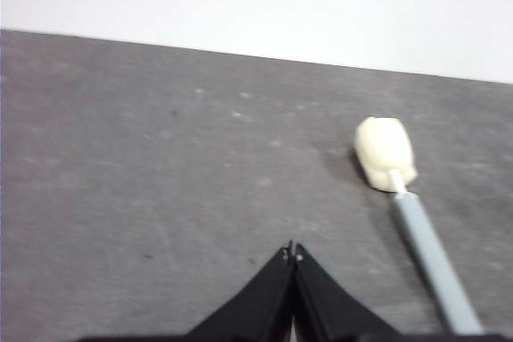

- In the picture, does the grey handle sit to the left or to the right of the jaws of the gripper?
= right
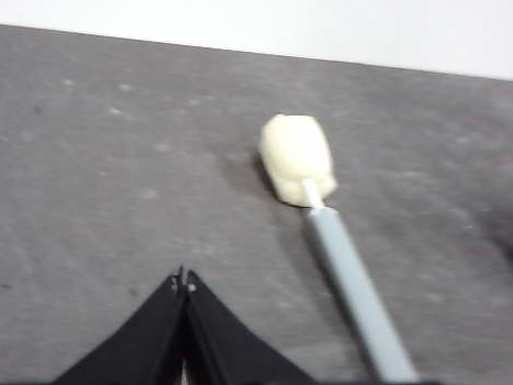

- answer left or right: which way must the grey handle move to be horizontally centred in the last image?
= left
